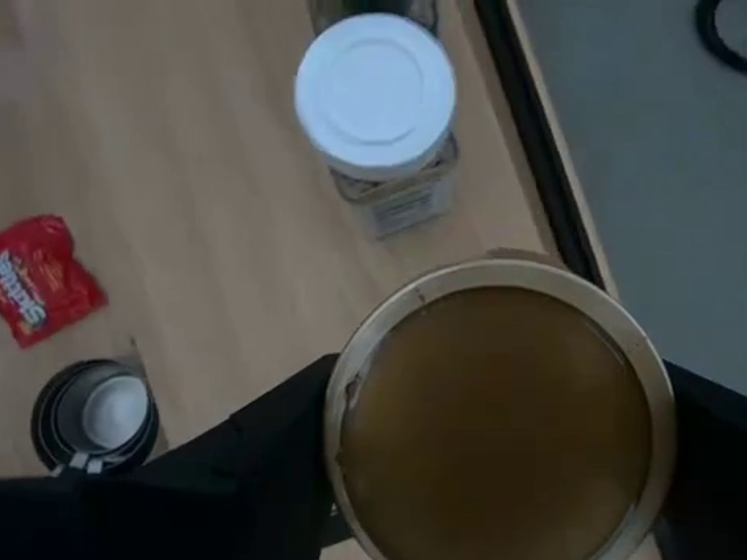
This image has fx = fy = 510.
Q: Forward gap along the approach axis between gripper tips and the white-capped jar at (375, 77), in centimeters? Use a full sentence.
A: Along where the gripper points, the separation between its tips and the white-capped jar at (375, 77) is 5.7 cm.
Q: how much to nudge the hand left or right for the white-capped jar at (375, 77)
I need it in centimeters. Use a full sentence.
A: To be in line with the white-capped jar at (375, 77), the fingertips should slide 2.9 cm to the left.
